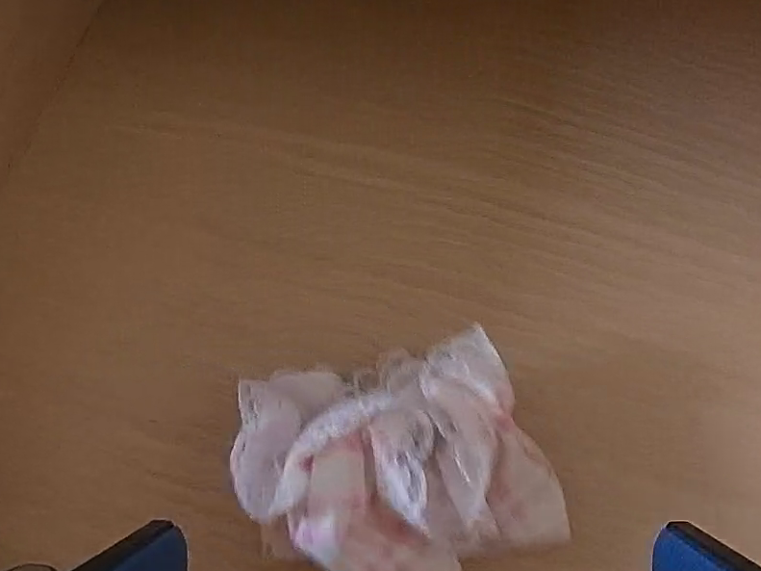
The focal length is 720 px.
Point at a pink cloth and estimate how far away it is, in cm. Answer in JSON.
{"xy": [398, 474], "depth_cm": 17.4}
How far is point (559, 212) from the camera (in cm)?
21.6
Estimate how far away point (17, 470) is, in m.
0.202
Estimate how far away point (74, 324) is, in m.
0.211
